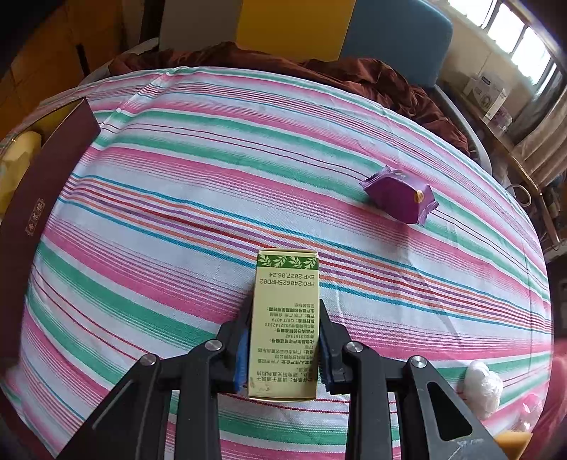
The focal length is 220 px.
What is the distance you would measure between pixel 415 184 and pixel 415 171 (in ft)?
0.257

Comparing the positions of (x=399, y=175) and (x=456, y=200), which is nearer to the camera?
(x=399, y=175)

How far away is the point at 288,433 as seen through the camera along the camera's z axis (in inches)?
3.61

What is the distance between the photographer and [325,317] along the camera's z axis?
9.8 centimetres

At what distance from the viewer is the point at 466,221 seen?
7.38 inches

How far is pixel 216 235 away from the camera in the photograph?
13.6 centimetres

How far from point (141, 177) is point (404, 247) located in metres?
0.220

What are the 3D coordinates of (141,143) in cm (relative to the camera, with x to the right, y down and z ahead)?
(-13.4, -9.9, 15.8)

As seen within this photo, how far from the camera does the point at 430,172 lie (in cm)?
20.7

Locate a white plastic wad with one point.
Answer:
(484, 387)

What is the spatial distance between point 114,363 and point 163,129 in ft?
0.672

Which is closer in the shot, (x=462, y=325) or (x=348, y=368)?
(x=348, y=368)

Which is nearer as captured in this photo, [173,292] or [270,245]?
[173,292]

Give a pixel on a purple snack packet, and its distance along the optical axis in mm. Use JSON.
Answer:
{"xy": [400, 200], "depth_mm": 146}

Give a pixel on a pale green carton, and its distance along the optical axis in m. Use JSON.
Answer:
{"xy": [285, 318], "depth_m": 0.092}

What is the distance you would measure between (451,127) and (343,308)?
0.530 m

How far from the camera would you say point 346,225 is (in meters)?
0.155

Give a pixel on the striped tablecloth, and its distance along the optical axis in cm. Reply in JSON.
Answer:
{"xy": [213, 212], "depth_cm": 14.2}

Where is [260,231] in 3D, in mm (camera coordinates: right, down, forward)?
(-14, -11, 142)

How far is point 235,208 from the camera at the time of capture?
146 mm

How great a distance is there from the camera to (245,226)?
14.2 cm
